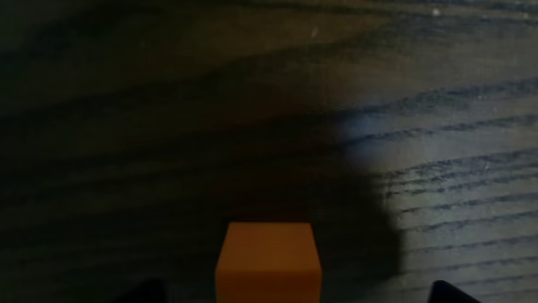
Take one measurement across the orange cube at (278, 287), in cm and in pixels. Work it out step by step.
Physical span ~ 2.5 cm
Edges: (216, 287), (320, 287)
Apparent span = 320 - 216 = 104 px
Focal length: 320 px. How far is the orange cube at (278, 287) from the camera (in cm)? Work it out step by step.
Distance = focal length * physical span / apparent span = 320 * 2.5 / 104 = 7.7 cm
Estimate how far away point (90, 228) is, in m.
0.099
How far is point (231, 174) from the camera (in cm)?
9.6
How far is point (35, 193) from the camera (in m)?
0.094
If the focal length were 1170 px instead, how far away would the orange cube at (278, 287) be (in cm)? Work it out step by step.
Distance = focal length * physical span / apparent span = 1170 * 2.5 / 104 = 28.1 cm
